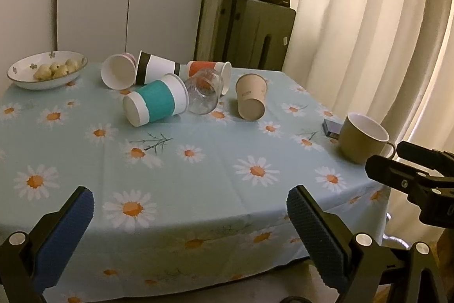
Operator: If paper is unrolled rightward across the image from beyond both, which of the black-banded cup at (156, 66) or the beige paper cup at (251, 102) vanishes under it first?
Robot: the black-banded cup
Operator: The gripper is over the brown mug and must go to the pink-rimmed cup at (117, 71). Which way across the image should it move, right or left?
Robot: left
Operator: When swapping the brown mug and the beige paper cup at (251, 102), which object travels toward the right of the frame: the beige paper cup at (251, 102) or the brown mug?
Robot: the beige paper cup
